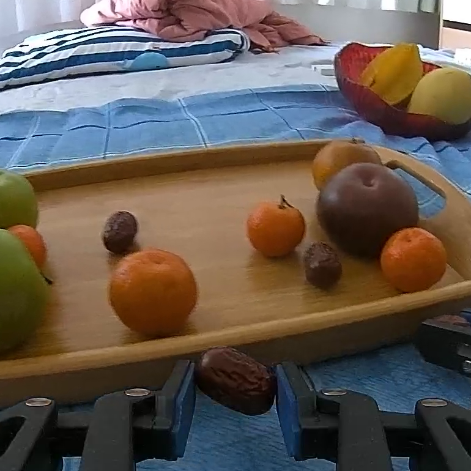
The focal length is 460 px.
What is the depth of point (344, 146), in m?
0.32
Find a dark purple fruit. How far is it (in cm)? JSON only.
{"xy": [119, 231], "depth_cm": 27.9}
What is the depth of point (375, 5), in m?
1.63
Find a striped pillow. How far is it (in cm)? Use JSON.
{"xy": [103, 49], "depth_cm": 103.2}
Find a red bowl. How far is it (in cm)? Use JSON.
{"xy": [394, 120], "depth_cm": 52.6}
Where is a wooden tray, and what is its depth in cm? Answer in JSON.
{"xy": [191, 200], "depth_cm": 34.8}
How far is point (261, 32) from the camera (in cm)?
141.5
